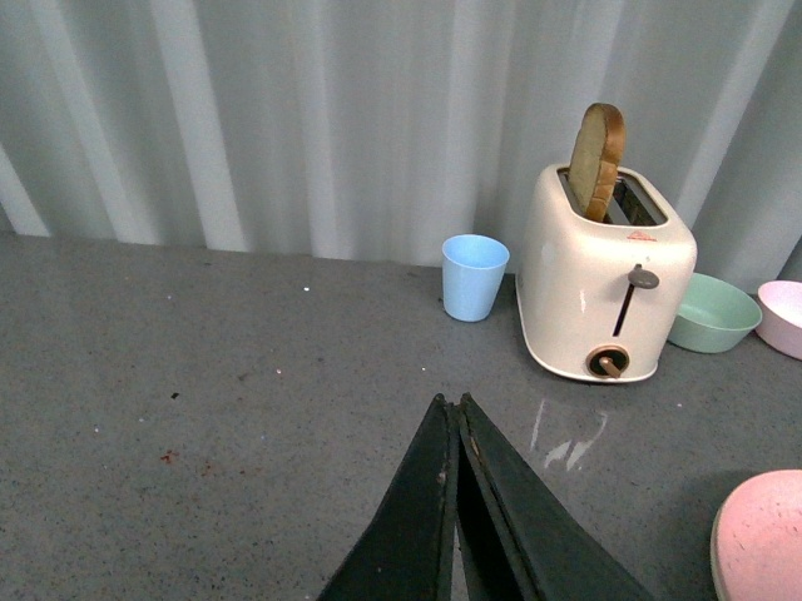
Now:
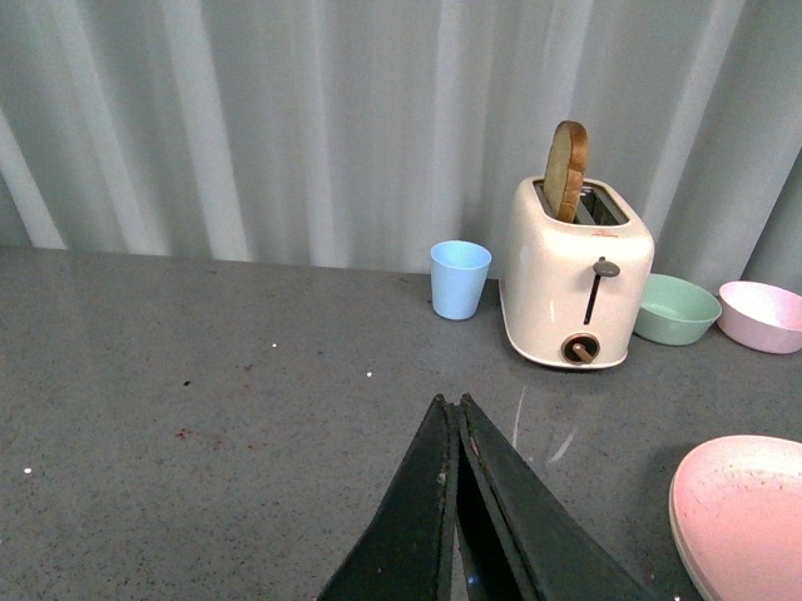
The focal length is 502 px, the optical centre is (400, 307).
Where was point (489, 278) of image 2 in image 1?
[505, 275]
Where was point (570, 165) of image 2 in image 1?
[603, 156]
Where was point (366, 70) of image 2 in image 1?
[372, 43]
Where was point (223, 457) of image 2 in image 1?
[212, 485]
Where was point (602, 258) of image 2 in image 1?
[638, 266]
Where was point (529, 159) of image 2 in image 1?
[553, 144]
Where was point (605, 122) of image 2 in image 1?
[639, 102]
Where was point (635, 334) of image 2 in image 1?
[667, 342]
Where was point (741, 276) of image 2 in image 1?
[780, 272]
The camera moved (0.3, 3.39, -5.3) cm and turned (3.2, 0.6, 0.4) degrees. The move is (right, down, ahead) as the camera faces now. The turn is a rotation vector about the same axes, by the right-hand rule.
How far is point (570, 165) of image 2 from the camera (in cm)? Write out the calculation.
In image 1: (603, 156)
Lens distortion: small
Without the rotation = (603, 156) rotated by (-3.2, -0.6, -0.4) degrees = (593, 185)
Shift in x = 593 - 570 = 23 px
Pixels from centre = 593 - 400 = 193 px
Depth = (focal length · move right - pixels from centre · move ahead) / shift = (502 · 0.3 - 193 · (-5.3)) / 23 = (150.6 - (-1022.9)) / 23 = 1173.5 / 23 = 51.0 cm
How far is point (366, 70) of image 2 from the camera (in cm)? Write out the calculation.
In image 1: (372, 43)
Lens distortion: small
Without the rotation = (372, 43) rotated by (-3.2, -0.6, -0.4) degrees = (366, 78)
Shift in y = 78 - 70 = 8 px, too small to triangulate
Depth ≈ 63.7 cm
